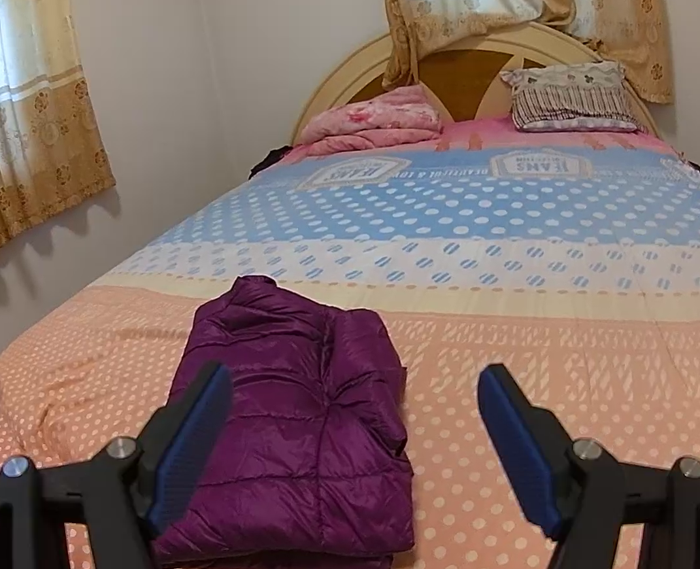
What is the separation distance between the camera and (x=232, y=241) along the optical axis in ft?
2.989

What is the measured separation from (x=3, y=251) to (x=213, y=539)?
65.37 inches

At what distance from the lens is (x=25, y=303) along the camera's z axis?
4.254 ft

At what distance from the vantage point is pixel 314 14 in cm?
179.2

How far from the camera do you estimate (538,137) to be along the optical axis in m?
1.343

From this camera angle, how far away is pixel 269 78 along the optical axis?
2089 mm

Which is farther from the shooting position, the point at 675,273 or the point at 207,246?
the point at 207,246

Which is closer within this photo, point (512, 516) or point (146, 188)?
point (512, 516)

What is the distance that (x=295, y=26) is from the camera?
1868mm

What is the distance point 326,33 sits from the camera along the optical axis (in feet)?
6.021

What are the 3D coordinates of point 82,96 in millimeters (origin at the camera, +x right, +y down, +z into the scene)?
(-1202, -821, 1355)

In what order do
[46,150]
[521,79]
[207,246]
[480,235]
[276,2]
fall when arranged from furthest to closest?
[276,2] → [521,79] → [46,150] → [207,246] → [480,235]

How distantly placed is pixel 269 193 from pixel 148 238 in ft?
3.499

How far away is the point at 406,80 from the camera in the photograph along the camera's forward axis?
1.788m

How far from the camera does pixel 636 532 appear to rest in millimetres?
203

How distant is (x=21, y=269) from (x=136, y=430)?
4.652 ft

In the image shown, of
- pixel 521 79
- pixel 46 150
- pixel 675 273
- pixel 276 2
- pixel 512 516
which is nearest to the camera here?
pixel 512 516

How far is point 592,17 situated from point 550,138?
0.800 m

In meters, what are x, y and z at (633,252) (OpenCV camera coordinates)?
(0.482, -0.048, 0.559)

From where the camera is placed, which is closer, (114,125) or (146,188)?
(114,125)

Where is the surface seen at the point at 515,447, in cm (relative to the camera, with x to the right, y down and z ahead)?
(4.0, 4.0, 8.6)

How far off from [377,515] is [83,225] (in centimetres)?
186.7

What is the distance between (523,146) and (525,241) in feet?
2.450
